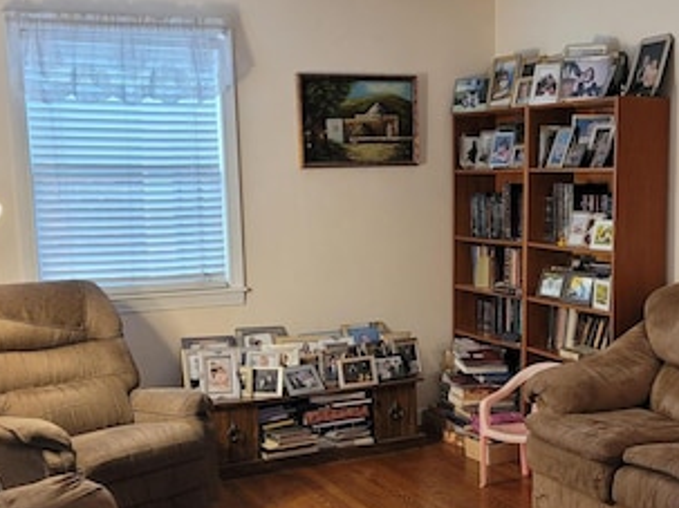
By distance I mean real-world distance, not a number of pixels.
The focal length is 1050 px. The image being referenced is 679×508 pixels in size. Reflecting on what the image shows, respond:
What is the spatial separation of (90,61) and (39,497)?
276 centimetres

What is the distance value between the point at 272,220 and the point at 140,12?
3.93ft

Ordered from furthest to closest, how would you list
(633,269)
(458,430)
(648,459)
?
(458,430)
(633,269)
(648,459)

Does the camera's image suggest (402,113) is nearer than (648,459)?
No

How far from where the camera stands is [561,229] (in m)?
5.16

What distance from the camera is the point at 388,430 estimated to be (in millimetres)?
5554

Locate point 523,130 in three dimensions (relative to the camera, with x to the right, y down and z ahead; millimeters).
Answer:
(953, -639, 5419)

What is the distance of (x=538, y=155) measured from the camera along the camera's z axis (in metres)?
5.22

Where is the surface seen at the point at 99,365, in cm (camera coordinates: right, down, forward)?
(-107, 51, 491)

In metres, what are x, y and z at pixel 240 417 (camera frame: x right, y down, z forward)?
(-0.48, 0.81, 5.23)

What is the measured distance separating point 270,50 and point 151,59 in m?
0.61

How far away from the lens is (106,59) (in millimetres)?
5320

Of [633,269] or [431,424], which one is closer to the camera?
[633,269]

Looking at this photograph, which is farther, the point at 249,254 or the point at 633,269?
the point at 249,254

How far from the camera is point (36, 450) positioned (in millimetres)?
4242

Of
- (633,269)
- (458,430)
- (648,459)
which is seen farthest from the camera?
(458,430)

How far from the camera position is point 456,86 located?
5992 millimetres

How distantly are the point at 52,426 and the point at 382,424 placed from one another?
186 centimetres

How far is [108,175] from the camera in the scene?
5.41m

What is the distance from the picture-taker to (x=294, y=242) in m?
5.74

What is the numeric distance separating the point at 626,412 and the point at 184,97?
2740 millimetres

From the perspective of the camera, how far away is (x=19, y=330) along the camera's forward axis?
4856 mm

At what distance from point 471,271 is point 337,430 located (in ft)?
4.23
